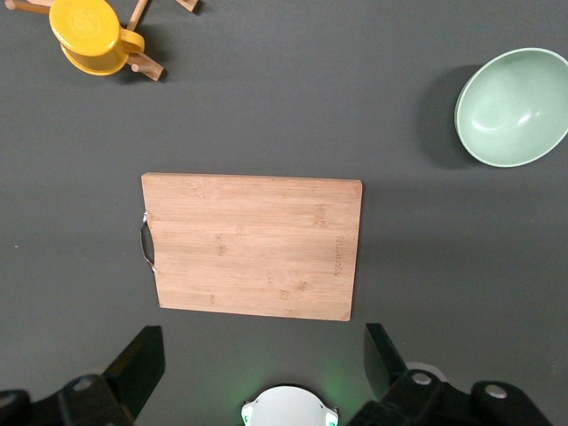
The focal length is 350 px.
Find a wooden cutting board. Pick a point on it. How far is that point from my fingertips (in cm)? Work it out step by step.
Where the fingertips would meet: pixel (265, 346), depth ~ 16.4 cm
Wooden cutting board: pixel (247, 244), depth ~ 54.0 cm
Forward = object depth - fingertip depth = 54.0 - 16.4 = 37.6 cm
Right of the fingertips ~ -5.2 cm
Down from the fingertips ~ -1.9 cm
Distance = sqrt(forward**2 + right**2 + down**2) = sqrt(37.6**2 + (-5.2)**2 + (-1.9)**2) = 38.0 cm
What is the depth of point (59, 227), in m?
0.576
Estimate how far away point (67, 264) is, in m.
0.601
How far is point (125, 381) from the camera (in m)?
0.116
